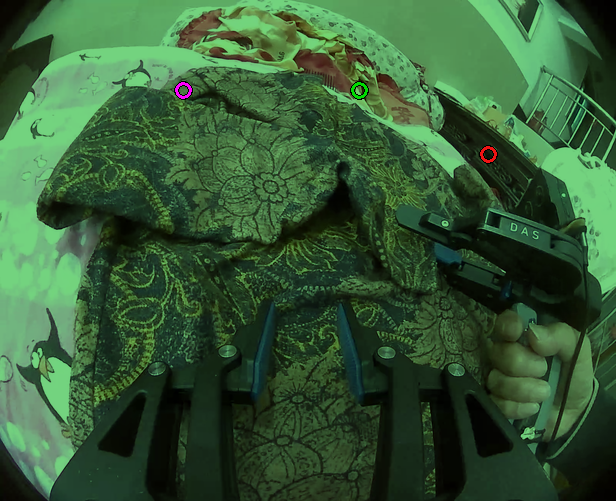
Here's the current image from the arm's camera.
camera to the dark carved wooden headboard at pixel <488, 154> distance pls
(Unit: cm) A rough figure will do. around 91 centimetres
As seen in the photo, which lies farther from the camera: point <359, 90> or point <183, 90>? point <359, 90>
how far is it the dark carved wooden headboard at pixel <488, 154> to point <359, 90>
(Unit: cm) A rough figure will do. around 83 centimetres
